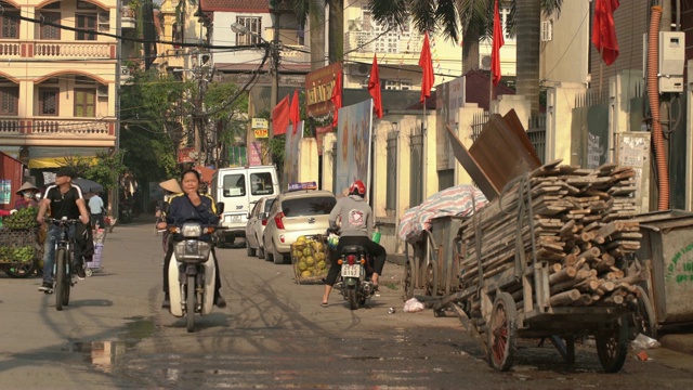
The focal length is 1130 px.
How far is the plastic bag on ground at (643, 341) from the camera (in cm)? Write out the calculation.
Endpoints: (631, 342), (660, 343)
Real size ≈ 30.3 cm
Apparent size = √((660 − 631)² + (343 − 342)²) = 29 px
Distance = focal length × real size ÷ apparent size = 1130 × 30.3 ÷ 29 = 1180.7 cm
